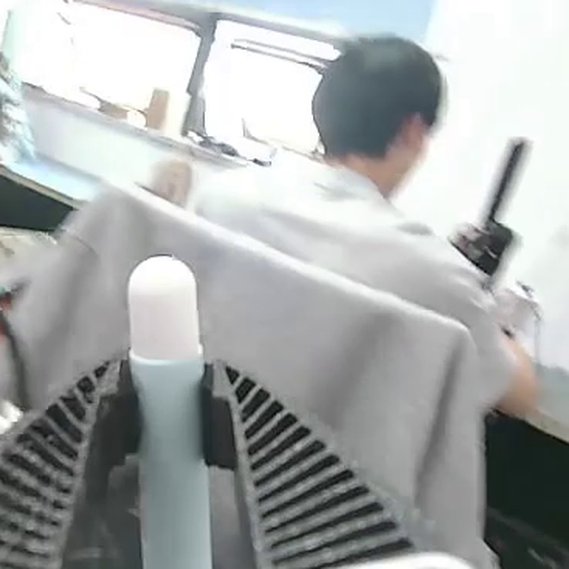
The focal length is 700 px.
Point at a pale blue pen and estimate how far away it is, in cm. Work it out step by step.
Pixel: (171, 510)
Edges: (139, 447), (200, 444)
Size in pixels = √((200 − 139)² + (447 − 444)²) = 61 px
Physical size ≈ 1.1 cm
Distance from the camera = focal length × physical size / size in pixels = 700 × 1.1 / 61 = 12.6 cm
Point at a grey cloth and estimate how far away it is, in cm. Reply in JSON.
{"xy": [315, 309], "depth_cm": 76.1}
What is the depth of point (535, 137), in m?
2.25
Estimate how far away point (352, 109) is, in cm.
99.2
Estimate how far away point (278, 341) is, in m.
0.78
